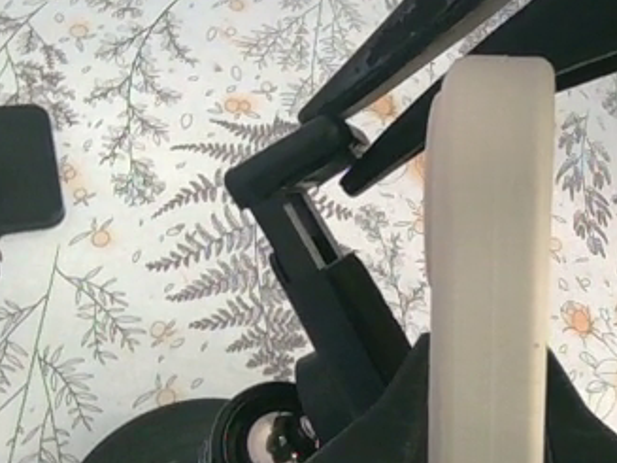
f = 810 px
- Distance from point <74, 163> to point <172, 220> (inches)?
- ~2.2 inches
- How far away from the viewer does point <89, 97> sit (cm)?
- Roughly 46.7 centimetres.
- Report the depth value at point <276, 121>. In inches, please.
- Roughly 18.6 inches from the viewpoint.
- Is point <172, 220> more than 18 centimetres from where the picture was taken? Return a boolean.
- True
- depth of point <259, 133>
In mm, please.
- It's 467 millimetres away.
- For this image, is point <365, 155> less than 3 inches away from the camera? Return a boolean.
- False
